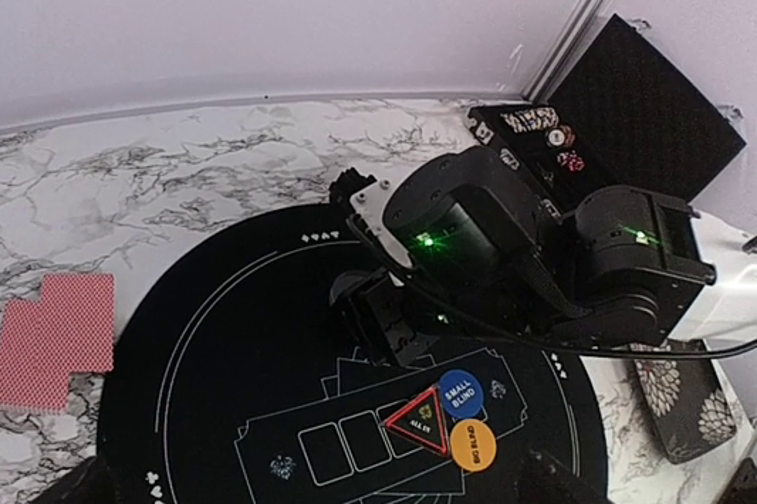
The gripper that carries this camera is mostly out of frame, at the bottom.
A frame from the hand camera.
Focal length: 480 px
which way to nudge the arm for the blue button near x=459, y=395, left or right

right

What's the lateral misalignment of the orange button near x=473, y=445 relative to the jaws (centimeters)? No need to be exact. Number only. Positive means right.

14

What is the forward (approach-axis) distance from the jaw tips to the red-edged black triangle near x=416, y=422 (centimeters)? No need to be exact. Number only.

22

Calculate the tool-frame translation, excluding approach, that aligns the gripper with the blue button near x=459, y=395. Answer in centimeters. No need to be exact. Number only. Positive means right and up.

[13, -21]

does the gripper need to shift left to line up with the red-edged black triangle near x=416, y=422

No.

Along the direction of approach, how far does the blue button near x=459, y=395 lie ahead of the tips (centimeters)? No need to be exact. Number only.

25

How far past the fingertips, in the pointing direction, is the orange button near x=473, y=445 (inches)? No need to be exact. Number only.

8

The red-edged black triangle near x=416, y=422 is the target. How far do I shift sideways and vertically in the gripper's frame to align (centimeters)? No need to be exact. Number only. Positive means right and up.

[9, -22]

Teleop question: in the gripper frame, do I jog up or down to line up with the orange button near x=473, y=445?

down

